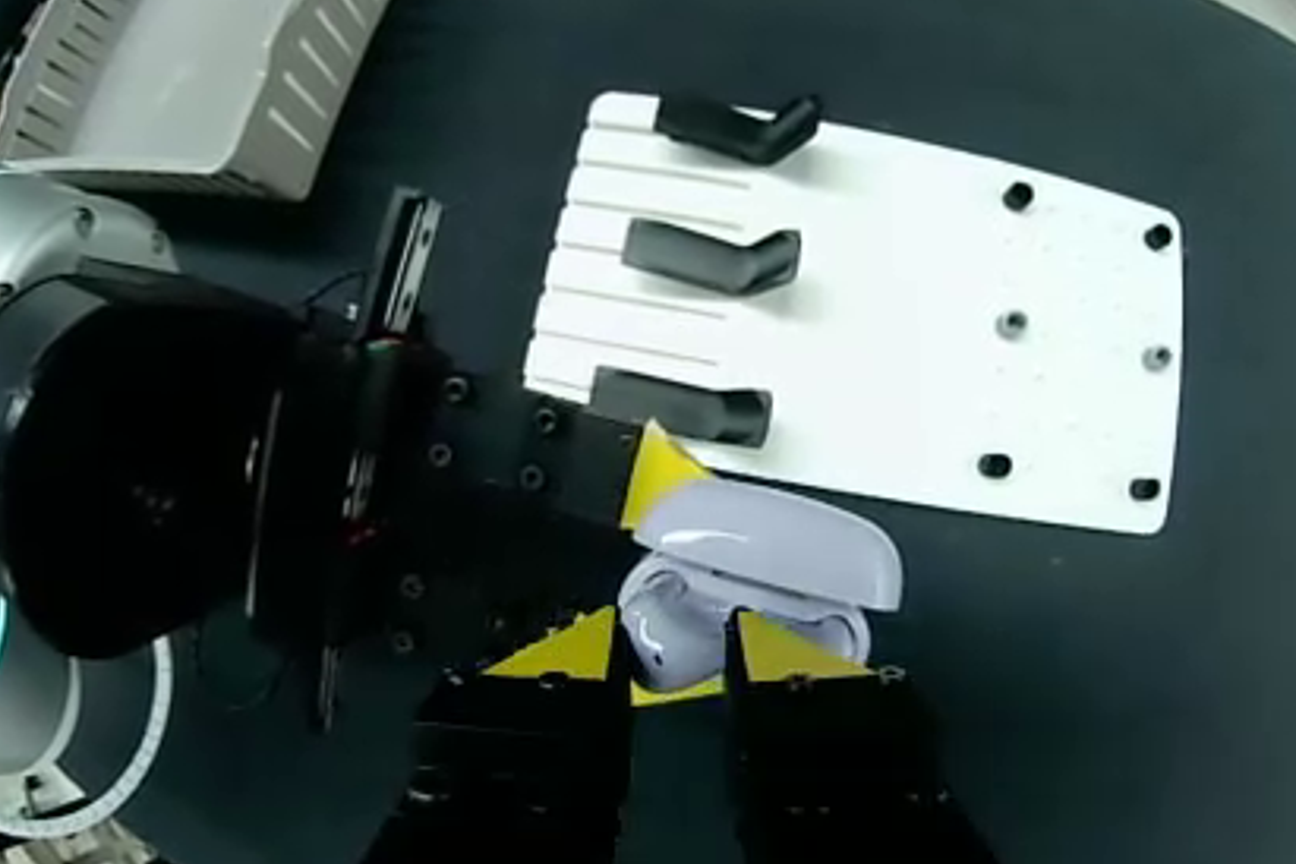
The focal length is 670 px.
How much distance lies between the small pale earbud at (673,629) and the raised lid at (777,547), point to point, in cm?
2.3 centimetres

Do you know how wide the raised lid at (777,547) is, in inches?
0.6 inches

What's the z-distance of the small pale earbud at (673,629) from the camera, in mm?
109 millimetres

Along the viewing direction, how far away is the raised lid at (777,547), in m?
0.108 metres

